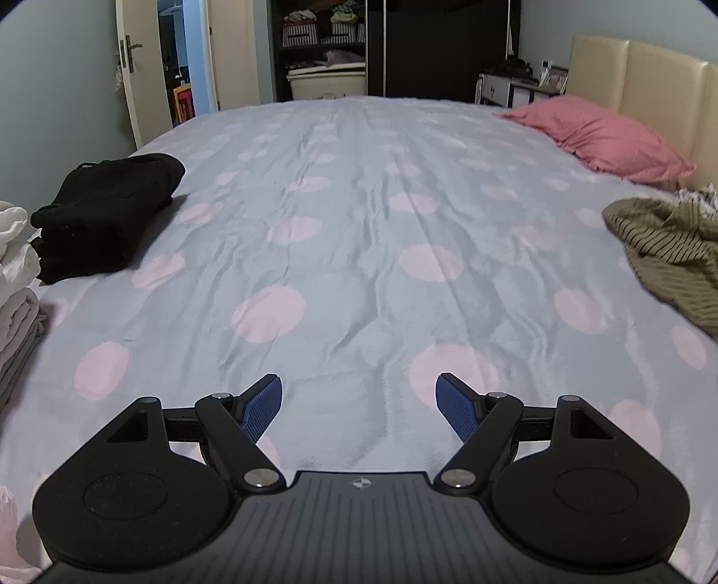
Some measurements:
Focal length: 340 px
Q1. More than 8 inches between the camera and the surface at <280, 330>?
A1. Yes.

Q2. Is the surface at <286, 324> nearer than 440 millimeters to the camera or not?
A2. Yes.

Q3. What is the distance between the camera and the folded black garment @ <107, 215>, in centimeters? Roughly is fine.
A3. 32 centimeters.

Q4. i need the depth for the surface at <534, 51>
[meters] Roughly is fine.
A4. 1.58 meters.

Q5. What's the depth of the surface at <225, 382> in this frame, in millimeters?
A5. 250 millimeters.

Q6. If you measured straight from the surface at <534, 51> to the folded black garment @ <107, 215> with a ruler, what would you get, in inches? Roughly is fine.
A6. 99 inches.

